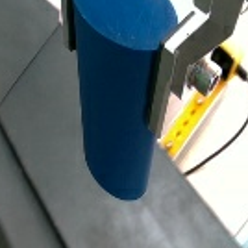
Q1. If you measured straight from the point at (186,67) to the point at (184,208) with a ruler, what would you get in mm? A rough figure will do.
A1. 348

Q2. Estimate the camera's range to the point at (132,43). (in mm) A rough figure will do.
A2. 114

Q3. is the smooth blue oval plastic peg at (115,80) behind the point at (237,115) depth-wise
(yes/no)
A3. no

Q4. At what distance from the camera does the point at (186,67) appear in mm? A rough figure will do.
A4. 110

